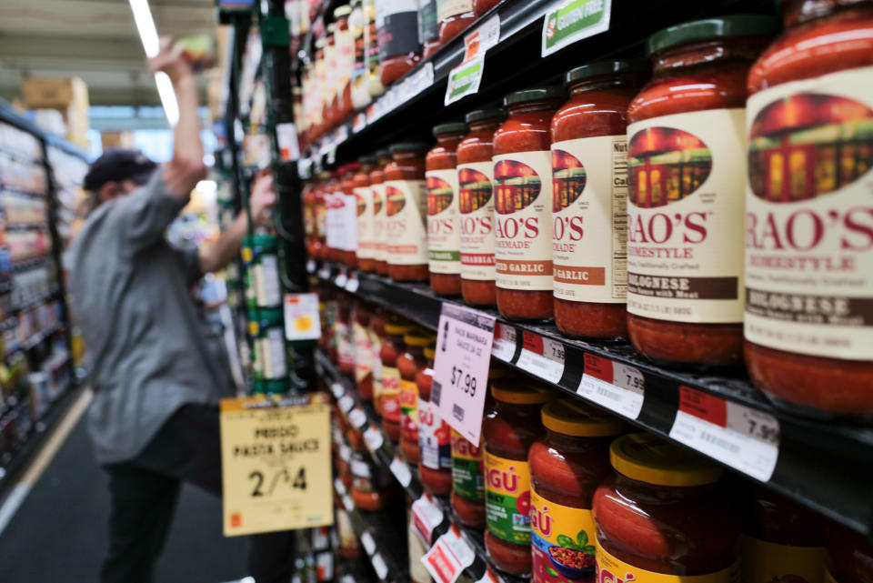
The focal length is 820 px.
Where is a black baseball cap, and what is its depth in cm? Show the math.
Pixel: (119, 168)
Edges: (85, 176), (153, 162)
Apparent span = sqrt((153 - 85)**2 + (176 - 162)**2) = 69 px
Actual span ~ 20.5 cm
Distance from the camera = focal length * actual span / apparent span = 820 * 20.5 / 69 = 243.6 cm
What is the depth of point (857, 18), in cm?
61.5
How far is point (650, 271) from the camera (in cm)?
77.5
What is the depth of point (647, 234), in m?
0.776
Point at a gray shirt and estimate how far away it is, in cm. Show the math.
Pixel: (139, 320)
Edges: (134, 192), (142, 448)
Apparent span = sqrt((142 - 134)**2 + (448 - 192)**2) = 256 px
Actual span ~ 68.1 cm
Distance from the camera = focal length * actual span / apparent span = 820 * 68.1 / 256 = 218.1 cm
